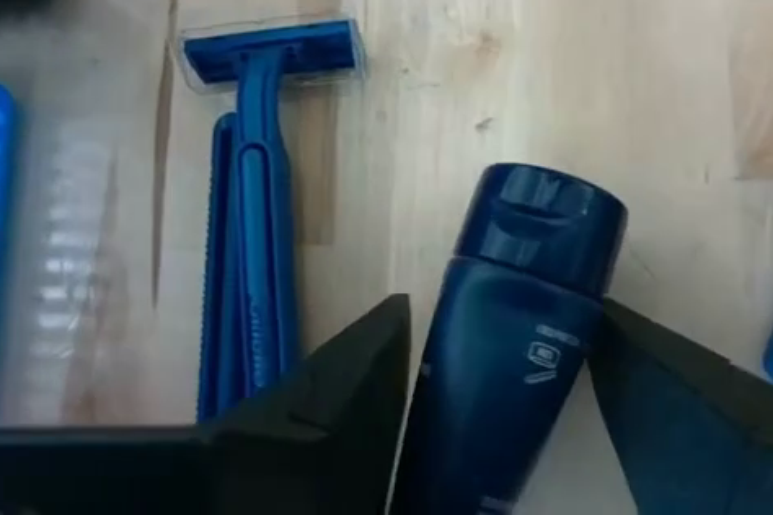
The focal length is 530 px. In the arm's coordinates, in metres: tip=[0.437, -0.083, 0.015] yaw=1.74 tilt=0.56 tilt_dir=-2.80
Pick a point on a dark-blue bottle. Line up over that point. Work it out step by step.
Dark-blue bottle: at (521, 277)
Spot straight below the gripper: (500, 318)
Offset right in the image ≈ 0.004 m
Offset up in the image ≈ 0.004 m
Image right, in the arm's axes = (cos(yaw), sin(yaw)) = (cos(1.74), sin(1.74)) = (-0.168, 0.986)
Image up, in the arm's axes = (-sin(yaw), cos(yaw)) = (-0.986, -0.168)
Move = offset right × image right + offset up × image up = 0.004 × (-0.168, 0.986) + 0.004 × (-0.986, -0.168) = (-0.005, 0.003) m
New position = tip + move = (0.437, -0.083) + (-0.005, 0.003) = (0.432, -0.080) m
Length of the move = √((-0.005)² + 0.003²) = 0.006 m
Lined up before moving (within 0.02 m)? 0.006 < 0.02, so yes
